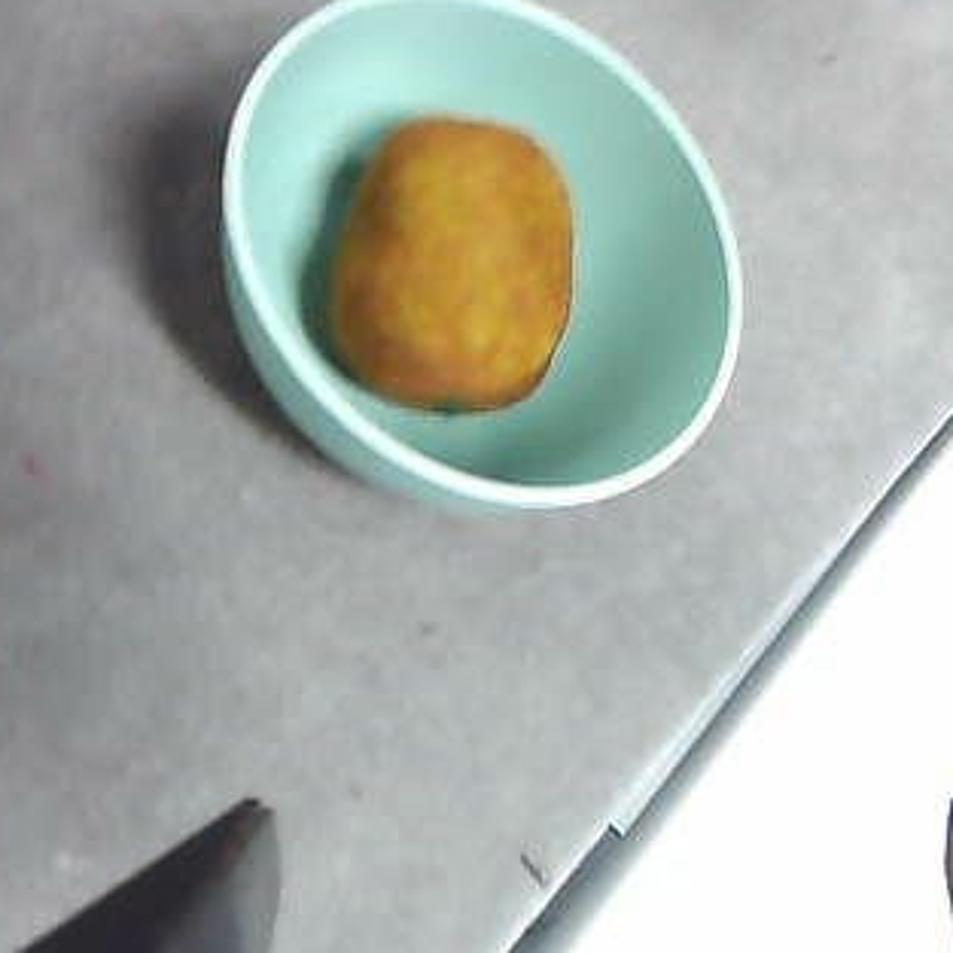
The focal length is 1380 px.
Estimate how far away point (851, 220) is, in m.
0.43
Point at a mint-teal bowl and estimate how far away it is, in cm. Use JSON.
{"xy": [640, 363], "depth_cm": 33.5}
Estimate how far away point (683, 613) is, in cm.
35.9
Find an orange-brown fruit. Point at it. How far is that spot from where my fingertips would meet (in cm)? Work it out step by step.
Where the fingertips would meet: at (628, 833), depth ≈ 12.3 cm
Orange-brown fruit: at (449, 260), depth ≈ 30.3 cm
Ahead = object depth − fingertip depth = 30.3 − 12.3 = 18.0 cm
Right of the fingertips ≈ -3.8 cm
Down from the fingertips ≈ -8.2 cm
Straight-line distance = √(ahead² + right² + down²) = √(18.0² + (-3.8)² + (-8.2)²) = 20.1 cm
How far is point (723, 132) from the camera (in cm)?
41.4
